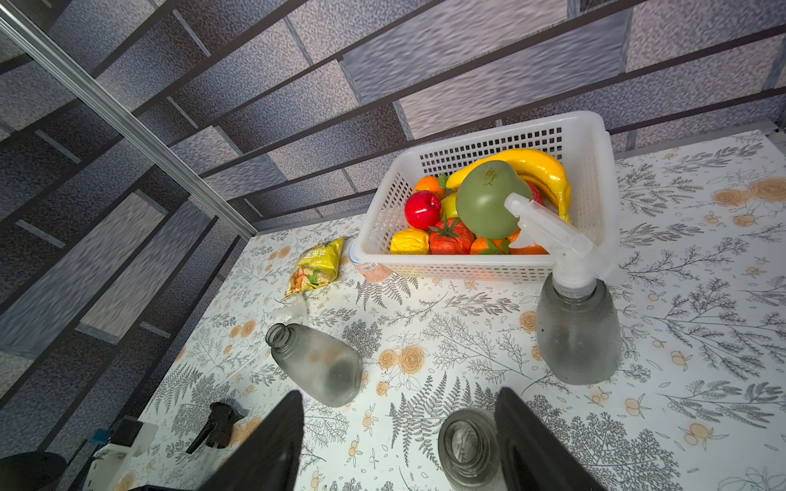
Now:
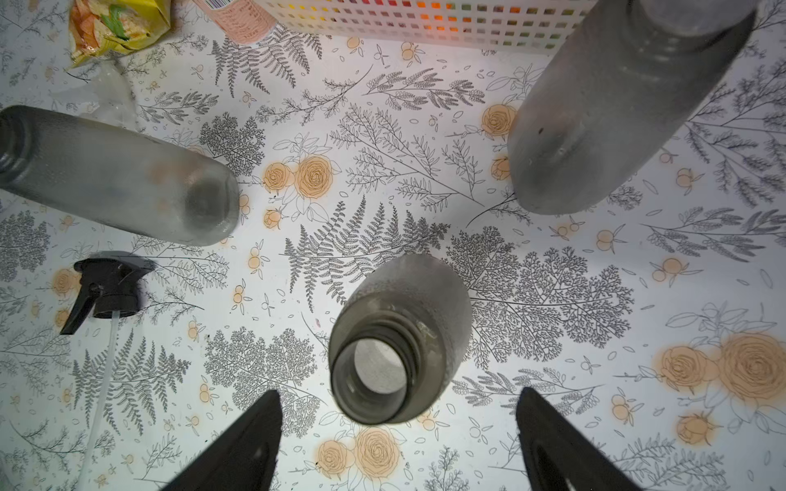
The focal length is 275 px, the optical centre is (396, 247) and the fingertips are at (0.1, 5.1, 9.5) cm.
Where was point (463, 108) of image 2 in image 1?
[506, 314]
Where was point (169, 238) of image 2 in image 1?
[321, 398]
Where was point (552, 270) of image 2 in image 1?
[597, 432]
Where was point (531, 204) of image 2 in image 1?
[563, 376]
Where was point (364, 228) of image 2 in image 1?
[446, 395]
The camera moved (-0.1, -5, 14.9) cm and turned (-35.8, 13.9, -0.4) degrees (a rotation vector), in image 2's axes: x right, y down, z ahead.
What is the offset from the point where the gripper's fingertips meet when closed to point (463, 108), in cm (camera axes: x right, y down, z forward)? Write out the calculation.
Same point in image 1: (506, 314)
Lens distortion: small, but non-square pixels can throw off triangulation
Depth by eye ≈ 24.4 cm
Right of the camera ≈ 5.9 cm
Down from the camera ≈ -11.5 cm
From the fingertips = (right, down, depth) - fingertips = (5.9, -11.5, 24.4) - (0.1, 5.1, 9.5) = (5.8, -16.6, 14.9) cm
Between the fingers? no
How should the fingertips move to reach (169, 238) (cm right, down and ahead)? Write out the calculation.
Same point in image 1: (321, 398)
Lens distortion: small
Corrected for the turn = (321, 398) rotated by (35.8, -13.9, 0.4) degrees = (255, 216)
Parallax in x = 255 - 169 = 86 px
Pixels from centre = 255 - 396 = -141 px
Depth = (focal length × move right - pixels from centre × move ahead) / parallax = (275 × (-0.1) - (-141) × 14.9) / 86 = (-27.5 - (-2100.9)) / 86 = 2073.4 / 86 = 24.1 cm
Right of the camera = (x - centre x) × depth / focal length = (169 - 396) × 24.1 / 275 = -19.9 cm
Down from the camera = (y - centre y) × depth / focal length = (238 - 247) × 24.1 / 275 = -0.8 cm
From the fingertips = (right, down, depth) - fingertips = (-19.9, -0.8, 24.1) - (0.1, 5.1, 9.5) = (-20.0, -5.9, 14.6) cm
Between the fingers? no
